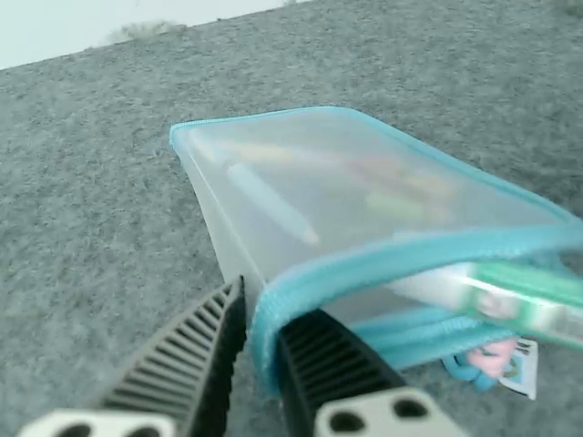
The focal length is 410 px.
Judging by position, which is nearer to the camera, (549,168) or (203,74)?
(549,168)

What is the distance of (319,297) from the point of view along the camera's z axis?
102 millimetres

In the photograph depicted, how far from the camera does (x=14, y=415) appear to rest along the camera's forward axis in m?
0.18

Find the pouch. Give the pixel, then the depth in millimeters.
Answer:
(347, 201), 209 millimeters

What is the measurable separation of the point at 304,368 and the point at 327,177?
14.7 cm

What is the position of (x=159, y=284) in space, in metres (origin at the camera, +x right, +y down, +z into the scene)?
(-0.067, 0.032, 0.211)

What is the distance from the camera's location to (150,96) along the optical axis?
0.33 meters

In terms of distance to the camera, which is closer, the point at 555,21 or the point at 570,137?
the point at 570,137

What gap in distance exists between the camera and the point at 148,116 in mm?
308

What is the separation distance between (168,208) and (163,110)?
110 mm

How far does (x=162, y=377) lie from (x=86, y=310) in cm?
14.2

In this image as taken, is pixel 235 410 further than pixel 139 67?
No

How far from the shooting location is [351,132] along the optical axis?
0.26m

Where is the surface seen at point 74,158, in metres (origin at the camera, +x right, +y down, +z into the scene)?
(-0.145, -0.042, 0.277)

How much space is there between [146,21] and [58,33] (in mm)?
78

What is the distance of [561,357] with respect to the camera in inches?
6.93

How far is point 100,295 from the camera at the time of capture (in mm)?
210

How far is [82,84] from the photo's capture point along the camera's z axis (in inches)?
13.41
